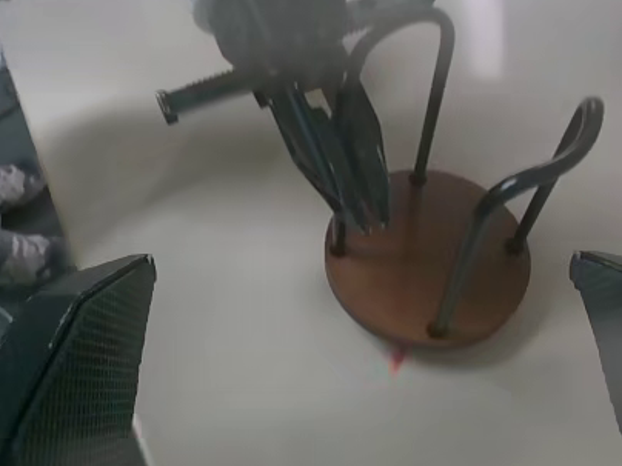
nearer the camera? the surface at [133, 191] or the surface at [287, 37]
The surface at [287, 37] is nearer.
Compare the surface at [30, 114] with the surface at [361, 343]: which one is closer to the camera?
The surface at [361, 343], by the look of it.
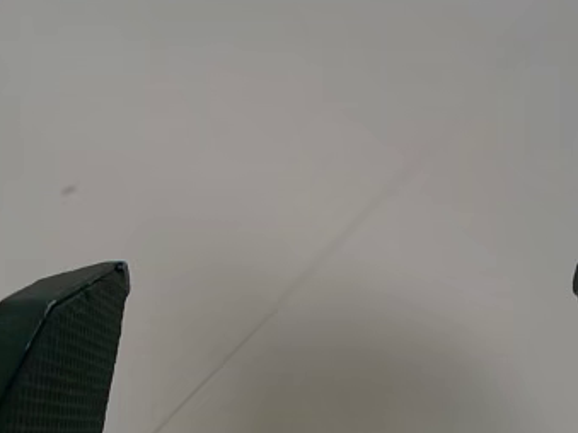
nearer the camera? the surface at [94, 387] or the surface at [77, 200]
The surface at [94, 387] is nearer.
